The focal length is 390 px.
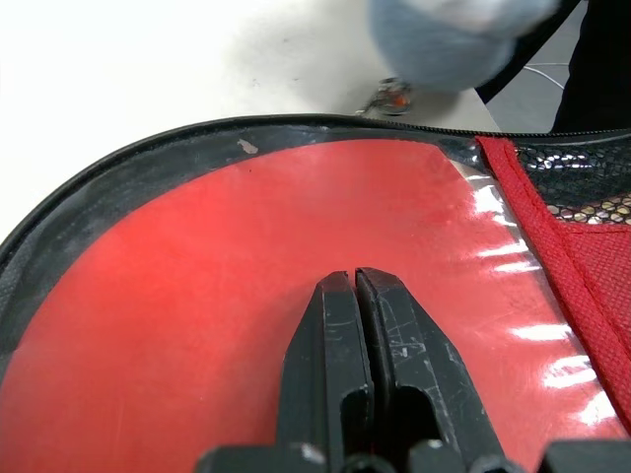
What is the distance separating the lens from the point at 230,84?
0.617 ft

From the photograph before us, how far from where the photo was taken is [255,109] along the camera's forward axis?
7.00 inches

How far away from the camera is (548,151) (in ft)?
0.437

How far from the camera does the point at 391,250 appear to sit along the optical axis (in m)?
0.114

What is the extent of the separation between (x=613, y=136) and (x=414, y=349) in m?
0.129

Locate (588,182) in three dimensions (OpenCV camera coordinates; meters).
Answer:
(0.094, -0.020, 0.133)

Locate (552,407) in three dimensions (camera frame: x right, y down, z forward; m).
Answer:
(0.058, 0.041, 0.094)

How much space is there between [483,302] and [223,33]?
0.642 feet

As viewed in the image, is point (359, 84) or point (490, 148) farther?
point (359, 84)

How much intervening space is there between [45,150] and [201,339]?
0.392 feet

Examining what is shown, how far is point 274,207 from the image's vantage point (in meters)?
0.117

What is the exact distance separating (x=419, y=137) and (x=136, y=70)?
5.77 inches

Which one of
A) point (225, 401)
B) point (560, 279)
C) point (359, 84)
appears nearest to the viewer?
point (225, 401)

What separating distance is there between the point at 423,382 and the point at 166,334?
0.064 m

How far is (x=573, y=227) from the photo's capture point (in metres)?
0.125

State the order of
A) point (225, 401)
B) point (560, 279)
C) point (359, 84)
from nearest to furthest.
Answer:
point (225, 401)
point (560, 279)
point (359, 84)

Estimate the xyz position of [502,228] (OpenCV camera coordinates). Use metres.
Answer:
(0.057, -0.003, 0.119)

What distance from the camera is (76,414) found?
3.35 inches

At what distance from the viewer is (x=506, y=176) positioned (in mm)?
127

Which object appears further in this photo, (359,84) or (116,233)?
(359,84)

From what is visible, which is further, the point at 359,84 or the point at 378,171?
the point at 359,84

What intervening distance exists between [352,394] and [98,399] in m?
0.063

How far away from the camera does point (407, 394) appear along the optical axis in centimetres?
6.0
